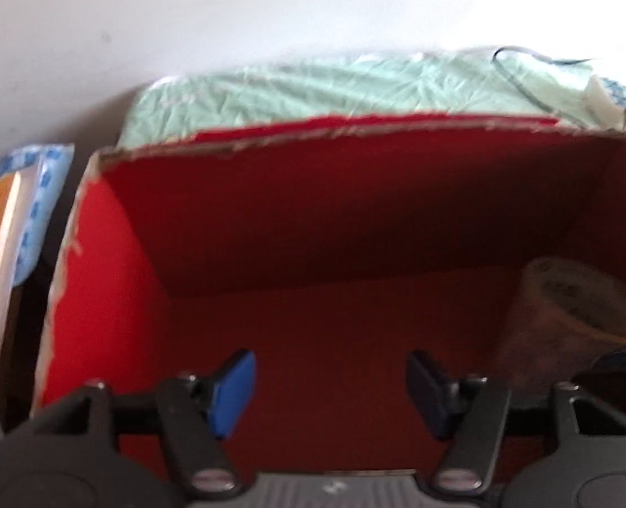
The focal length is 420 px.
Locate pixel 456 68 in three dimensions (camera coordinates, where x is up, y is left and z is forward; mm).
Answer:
(233, -177, 463)

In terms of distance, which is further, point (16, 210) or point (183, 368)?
point (16, 210)

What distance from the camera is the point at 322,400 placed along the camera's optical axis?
0.235 m

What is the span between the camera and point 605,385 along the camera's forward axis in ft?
0.487

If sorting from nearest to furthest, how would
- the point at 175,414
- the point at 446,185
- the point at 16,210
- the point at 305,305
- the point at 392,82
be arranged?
the point at 175,414 < the point at 446,185 < the point at 305,305 < the point at 16,210 < the point at 392,82

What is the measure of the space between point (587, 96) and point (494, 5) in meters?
0.170

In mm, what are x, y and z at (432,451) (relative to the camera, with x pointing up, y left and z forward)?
(-112, -67, 212)

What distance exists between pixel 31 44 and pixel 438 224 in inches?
19.68

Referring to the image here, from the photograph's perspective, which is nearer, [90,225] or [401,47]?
[90,225]

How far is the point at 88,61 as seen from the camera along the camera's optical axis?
0.416 meters

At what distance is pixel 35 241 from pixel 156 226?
0.229 meters

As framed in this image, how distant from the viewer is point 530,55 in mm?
491

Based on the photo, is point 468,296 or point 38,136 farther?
point 38,136

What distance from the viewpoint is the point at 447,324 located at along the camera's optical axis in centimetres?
25.8

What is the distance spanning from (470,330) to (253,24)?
15.82 inches

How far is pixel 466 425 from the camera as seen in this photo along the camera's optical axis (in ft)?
0.259

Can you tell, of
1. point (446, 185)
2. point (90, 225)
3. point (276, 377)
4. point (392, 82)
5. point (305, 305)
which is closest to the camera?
point (90, 225)

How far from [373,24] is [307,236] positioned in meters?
0.352

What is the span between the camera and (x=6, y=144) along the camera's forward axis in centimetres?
46.5

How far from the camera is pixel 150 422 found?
93mm

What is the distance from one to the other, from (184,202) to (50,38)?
382 millimetres

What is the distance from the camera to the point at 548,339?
0.176 meters

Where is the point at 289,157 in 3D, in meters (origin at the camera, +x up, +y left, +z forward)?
(0.045, 0.011, 0.190)
